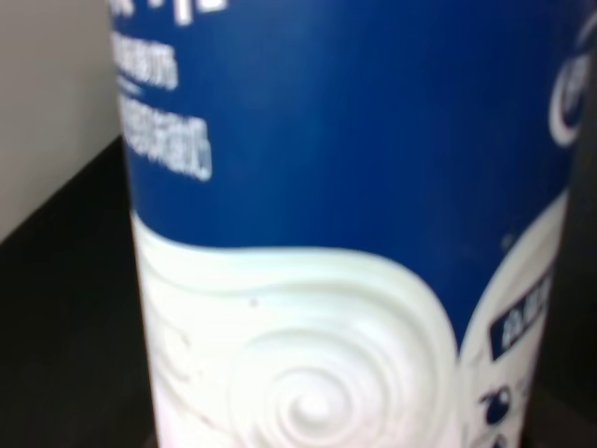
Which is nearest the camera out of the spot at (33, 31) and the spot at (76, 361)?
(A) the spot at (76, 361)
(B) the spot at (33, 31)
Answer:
(A)
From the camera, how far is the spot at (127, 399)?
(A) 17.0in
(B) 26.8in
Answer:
(A)
